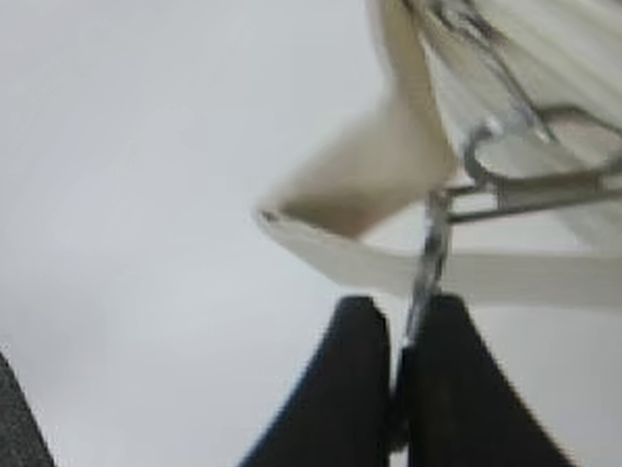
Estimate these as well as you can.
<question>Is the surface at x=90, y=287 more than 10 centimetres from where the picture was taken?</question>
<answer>yes</answer>
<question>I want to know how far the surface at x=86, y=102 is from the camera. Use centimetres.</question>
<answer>32.5 centimetres</answer>
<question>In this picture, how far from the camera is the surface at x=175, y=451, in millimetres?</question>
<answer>261 millimetres</answer>
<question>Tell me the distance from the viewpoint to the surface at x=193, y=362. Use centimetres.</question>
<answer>26.7 centimetres</answer>
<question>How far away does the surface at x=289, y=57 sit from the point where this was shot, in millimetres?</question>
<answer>283 millimetres</answer>
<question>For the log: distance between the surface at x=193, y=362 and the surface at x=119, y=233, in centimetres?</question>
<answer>5.2 centimetres</answer>
